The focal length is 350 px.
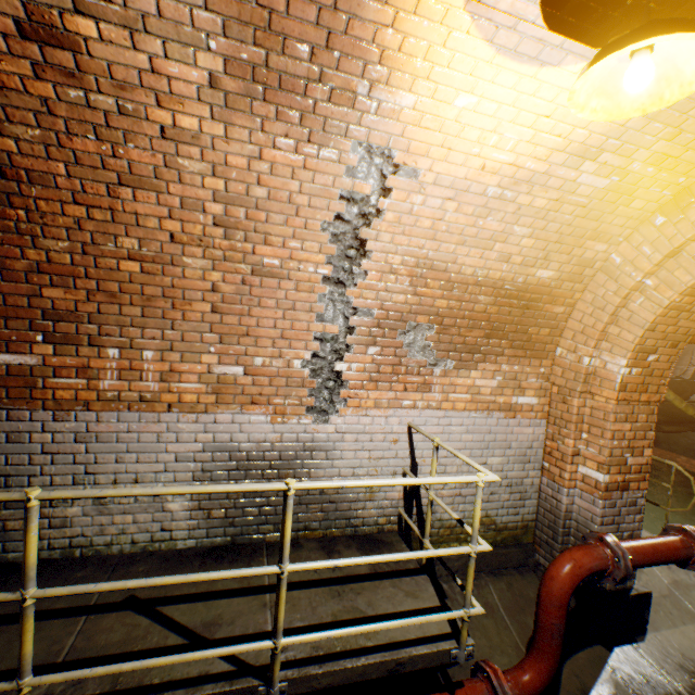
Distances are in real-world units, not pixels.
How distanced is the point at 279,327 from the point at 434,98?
211 centimetres

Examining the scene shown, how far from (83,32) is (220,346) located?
213 cm

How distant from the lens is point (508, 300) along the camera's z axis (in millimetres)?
3707

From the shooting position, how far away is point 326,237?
2.96m

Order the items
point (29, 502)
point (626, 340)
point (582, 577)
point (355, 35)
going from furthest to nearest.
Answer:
point (626, 340)
point (582, 577)
point (355, 35)
point (29, 502)

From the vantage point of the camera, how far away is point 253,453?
3352 millimetres

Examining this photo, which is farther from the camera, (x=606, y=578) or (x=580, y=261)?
(x=580, y=261)

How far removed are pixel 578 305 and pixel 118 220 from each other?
4.51 metres

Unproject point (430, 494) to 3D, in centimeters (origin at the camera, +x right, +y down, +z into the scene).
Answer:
(77, 136, 321)

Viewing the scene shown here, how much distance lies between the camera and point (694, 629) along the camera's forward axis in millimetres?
3881

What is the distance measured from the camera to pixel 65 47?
1877 mm

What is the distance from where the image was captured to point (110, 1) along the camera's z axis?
1.72m

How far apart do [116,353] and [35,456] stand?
1.06 metres

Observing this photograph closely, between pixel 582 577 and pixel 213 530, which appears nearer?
pixel 582 577

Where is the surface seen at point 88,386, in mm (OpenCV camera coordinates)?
(-2176, 324, 2920)

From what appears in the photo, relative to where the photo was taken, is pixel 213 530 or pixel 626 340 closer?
pixel 213 530

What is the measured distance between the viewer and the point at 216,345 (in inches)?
123

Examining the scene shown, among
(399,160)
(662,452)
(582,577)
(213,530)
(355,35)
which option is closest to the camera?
(355,35)

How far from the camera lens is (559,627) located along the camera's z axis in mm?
2721

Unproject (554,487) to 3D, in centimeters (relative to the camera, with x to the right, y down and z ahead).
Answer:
(242, 163, 406)

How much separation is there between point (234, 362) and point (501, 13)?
2.97 metres

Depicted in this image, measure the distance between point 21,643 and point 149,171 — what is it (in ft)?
9.18

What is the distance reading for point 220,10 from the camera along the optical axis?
5.81 ft
